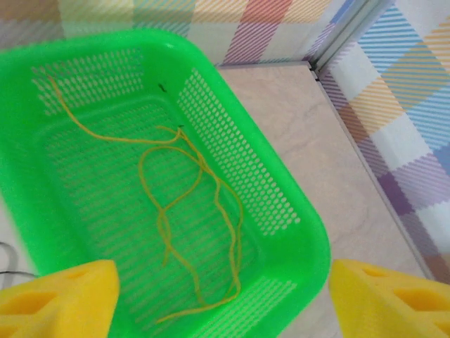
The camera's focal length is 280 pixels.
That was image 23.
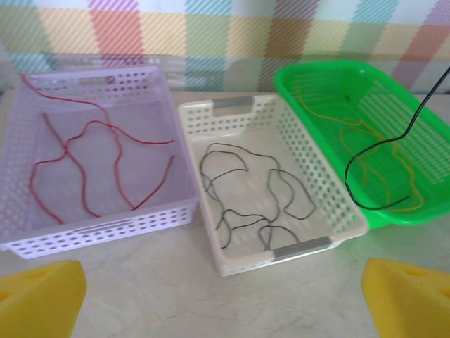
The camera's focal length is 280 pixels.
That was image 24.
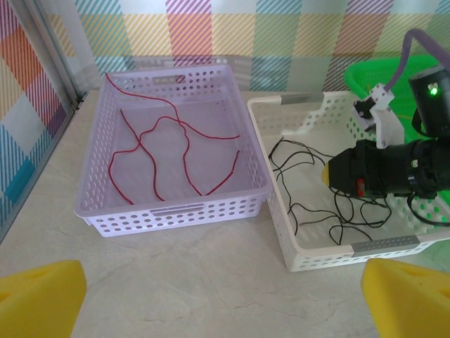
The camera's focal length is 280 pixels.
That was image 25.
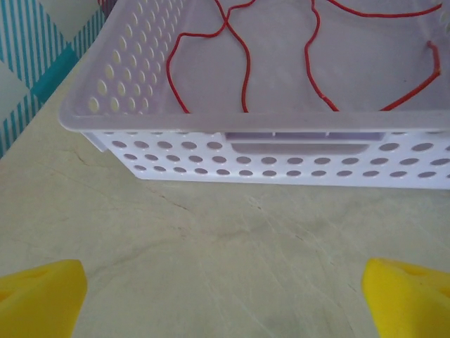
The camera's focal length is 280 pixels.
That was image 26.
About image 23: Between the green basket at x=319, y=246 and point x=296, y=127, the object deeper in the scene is point x=296, y=127.
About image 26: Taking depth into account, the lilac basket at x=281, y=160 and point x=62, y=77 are 34.5 cm apart.
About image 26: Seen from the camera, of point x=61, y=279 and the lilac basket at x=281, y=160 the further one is the lilac basket at x=281, y=160.
